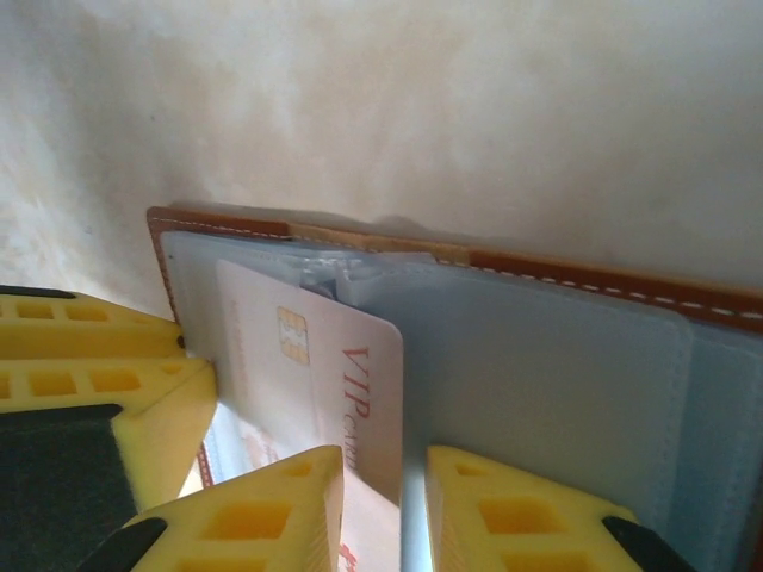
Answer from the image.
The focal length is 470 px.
* **the card at 316,381 from gripper fingertips:** 2.3 cm.
